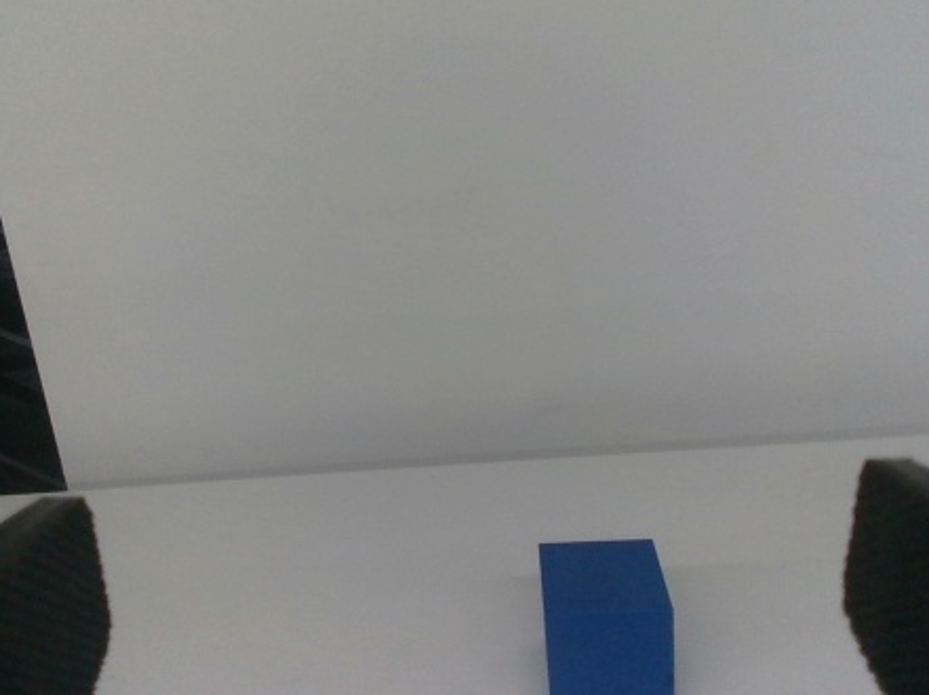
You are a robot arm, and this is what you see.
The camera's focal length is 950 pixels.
How far is the fingertip position from the blue cube at 605,611? Answer: 26.3 cm
